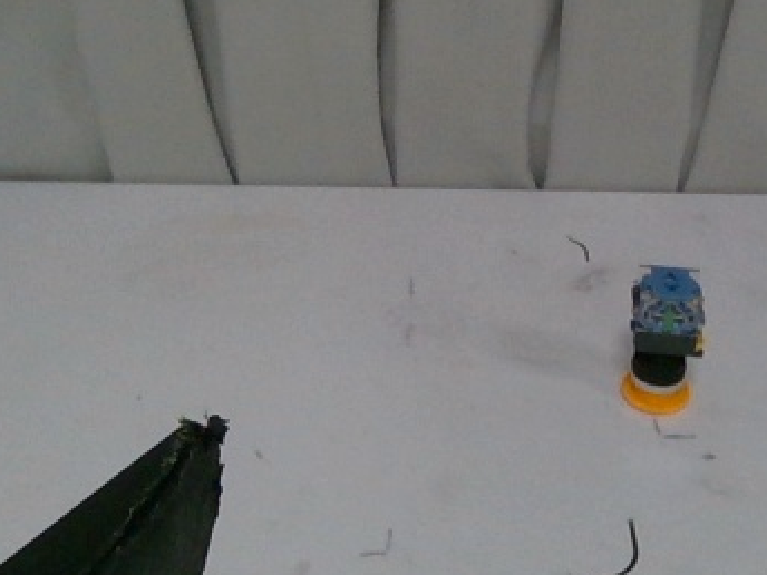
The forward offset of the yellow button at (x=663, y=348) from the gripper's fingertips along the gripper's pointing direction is 0.294 m.
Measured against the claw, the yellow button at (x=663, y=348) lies right.
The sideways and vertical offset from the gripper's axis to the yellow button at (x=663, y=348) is 0.081 m right and 0.209 m down.
